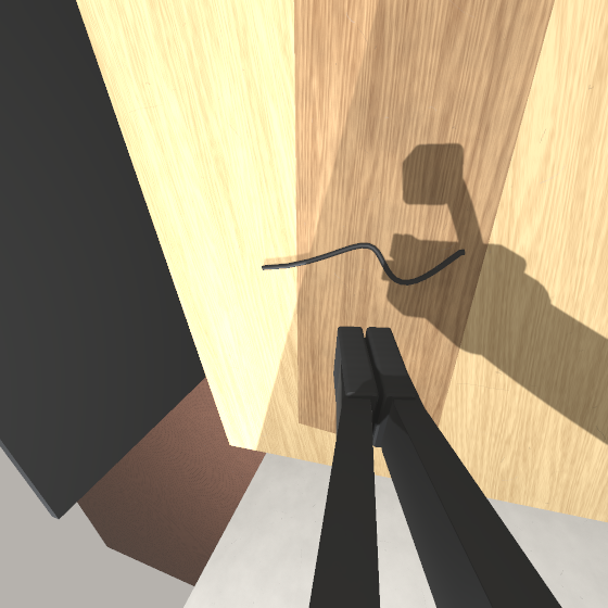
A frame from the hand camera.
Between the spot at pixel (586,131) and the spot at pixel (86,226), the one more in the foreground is the spot at pixel (586,131).
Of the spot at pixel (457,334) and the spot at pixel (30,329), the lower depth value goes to the spot at pixel (457,334).
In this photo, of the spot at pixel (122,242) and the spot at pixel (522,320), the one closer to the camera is the spot at pixel (522,320).
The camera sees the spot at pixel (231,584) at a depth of 19.1 inches.
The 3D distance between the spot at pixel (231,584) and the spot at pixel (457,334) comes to 21.9 inches.
